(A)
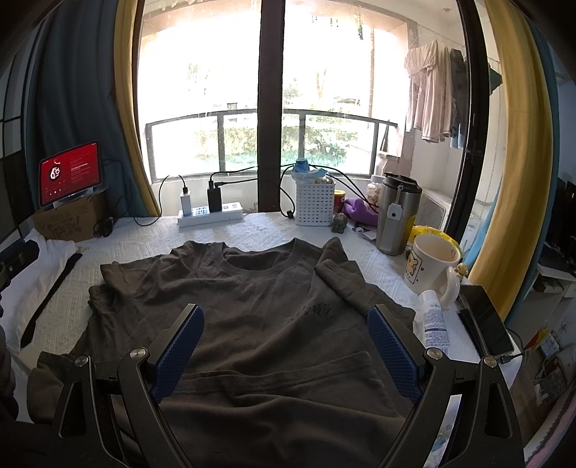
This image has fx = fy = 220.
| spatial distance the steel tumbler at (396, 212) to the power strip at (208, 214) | 470 millimetres. |
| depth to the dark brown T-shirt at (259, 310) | 323 millimetres. |
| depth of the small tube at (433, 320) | 256 millimetres. |
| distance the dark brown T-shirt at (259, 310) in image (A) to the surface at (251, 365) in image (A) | 99 millimetres. |
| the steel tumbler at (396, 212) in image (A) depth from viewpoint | 384 millimetres. |
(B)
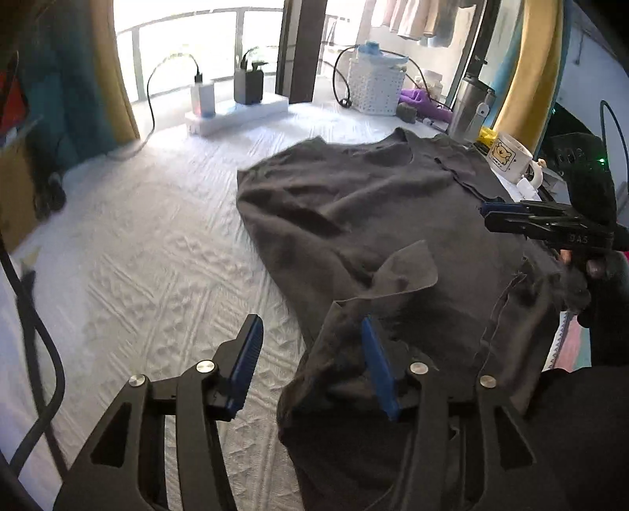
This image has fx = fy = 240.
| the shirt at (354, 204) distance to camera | 233 millimetres. |
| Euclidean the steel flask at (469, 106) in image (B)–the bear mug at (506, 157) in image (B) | 131 millimetres. |
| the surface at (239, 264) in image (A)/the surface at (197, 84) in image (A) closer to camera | The surface at (239, 264) in image (A). |
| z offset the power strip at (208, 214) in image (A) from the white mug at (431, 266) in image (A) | 280 millimetres. |
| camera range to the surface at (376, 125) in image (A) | 1919 millimetres. |
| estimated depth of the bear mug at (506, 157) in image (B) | 343 millimetres. |
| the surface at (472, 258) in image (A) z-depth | 806 millimetres. |
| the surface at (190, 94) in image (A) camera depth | 1599 millimetres. |
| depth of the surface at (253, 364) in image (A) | 238 millimetres. |
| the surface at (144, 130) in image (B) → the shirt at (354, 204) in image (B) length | 420 millimetres. |
